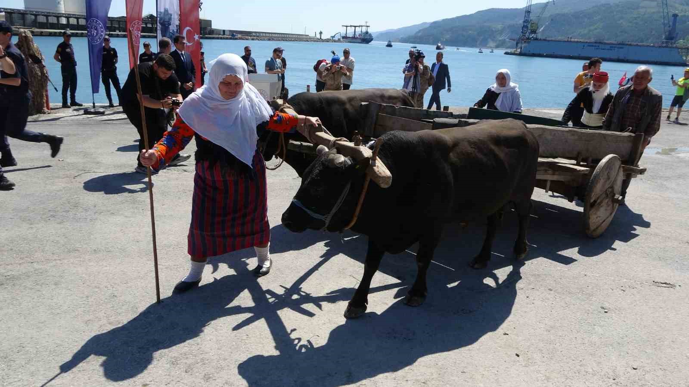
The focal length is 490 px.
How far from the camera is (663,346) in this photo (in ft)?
12.2

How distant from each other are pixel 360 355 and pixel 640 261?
3598 mm

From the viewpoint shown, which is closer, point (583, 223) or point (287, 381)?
point (287, 381)

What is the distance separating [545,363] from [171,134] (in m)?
3.22

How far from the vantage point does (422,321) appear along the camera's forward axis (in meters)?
3.93

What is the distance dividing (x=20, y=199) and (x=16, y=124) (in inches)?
65.5

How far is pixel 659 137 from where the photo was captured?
1285 cm

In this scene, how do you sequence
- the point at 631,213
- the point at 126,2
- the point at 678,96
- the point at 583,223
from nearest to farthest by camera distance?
the point at 583,223
the point at 631,213
the point at 126,2
the point at 678,96

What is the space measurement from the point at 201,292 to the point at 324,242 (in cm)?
161

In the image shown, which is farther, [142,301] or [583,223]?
[583,223]

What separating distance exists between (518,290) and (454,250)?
0.99m

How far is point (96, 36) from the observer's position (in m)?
12.0

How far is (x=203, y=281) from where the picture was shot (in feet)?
14.5

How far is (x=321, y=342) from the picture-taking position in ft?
11.7

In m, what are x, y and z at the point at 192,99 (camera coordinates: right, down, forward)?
(-1.16, -0.72, 3.77)

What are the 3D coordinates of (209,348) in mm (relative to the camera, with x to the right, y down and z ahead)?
(-932, 1075, 3420)

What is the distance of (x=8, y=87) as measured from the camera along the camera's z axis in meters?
6.88

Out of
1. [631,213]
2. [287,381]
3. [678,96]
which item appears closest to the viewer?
[287,381]

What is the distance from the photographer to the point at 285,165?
8.82 m

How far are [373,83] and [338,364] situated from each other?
100 feet

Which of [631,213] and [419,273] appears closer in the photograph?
[419,273]

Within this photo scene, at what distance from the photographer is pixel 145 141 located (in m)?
3.82

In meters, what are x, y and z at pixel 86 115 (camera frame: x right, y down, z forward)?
(-6.33, -1.91, 12.12)
